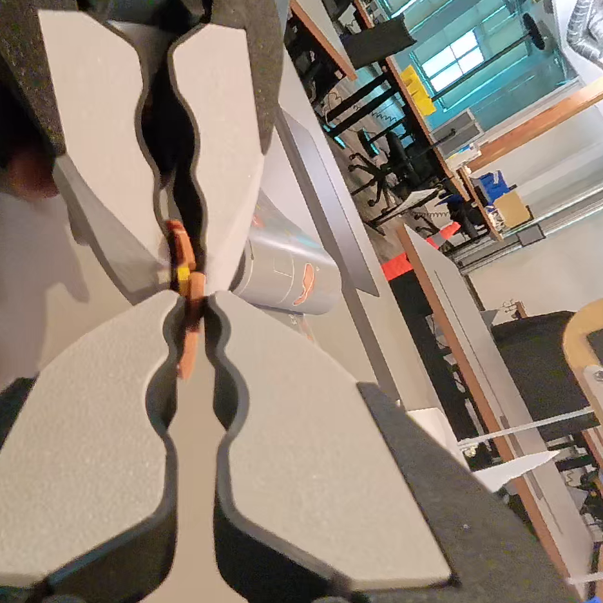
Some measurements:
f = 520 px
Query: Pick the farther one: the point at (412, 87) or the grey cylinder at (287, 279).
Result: the point at (412, 87)
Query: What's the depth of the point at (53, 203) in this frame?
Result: 23.4 centimeters
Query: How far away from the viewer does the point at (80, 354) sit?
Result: 9.3 centimeters
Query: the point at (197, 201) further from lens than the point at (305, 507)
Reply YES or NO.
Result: YES
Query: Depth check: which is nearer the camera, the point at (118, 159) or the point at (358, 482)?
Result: the point at (358, 482)
